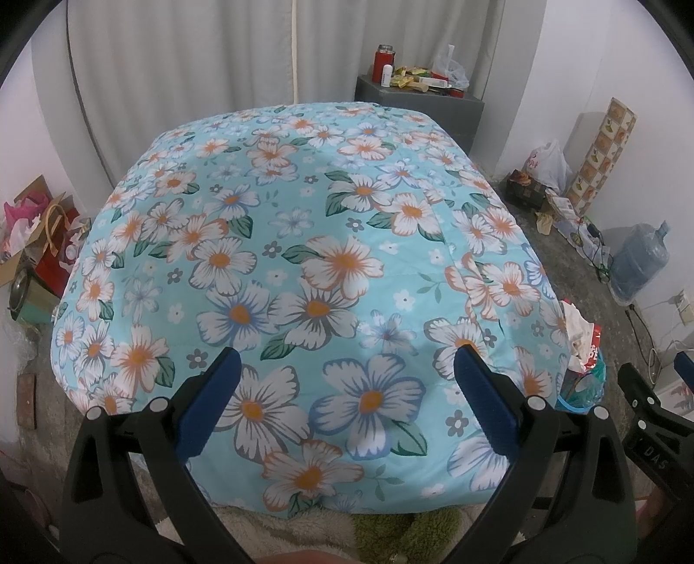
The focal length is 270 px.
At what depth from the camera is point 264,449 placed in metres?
0.14

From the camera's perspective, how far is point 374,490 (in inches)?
5.15

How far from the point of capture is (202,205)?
0.916 ft

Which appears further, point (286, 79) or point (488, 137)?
point (488, 137)

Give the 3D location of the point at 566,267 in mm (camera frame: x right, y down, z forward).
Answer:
(964, -41, 887)

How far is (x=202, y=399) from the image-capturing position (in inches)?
2.80

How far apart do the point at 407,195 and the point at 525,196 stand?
109.7 cm

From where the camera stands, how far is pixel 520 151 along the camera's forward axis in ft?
3.63

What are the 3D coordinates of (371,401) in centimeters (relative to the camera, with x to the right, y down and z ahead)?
(1.6, 8.3, 16.5)

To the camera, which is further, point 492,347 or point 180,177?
point 180,177

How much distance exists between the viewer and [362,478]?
0.14 meters

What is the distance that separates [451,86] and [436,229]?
1.17 meters

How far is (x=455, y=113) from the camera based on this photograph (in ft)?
3.26

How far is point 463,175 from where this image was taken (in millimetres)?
349

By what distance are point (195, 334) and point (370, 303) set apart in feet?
0.48

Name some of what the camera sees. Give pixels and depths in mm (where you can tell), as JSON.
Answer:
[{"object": "basket", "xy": [581, 391]}, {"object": "floral blue quilt", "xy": [304, 260], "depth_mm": 235}]

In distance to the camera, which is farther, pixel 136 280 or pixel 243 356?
pixel 136 280

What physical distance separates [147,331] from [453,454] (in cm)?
25.9
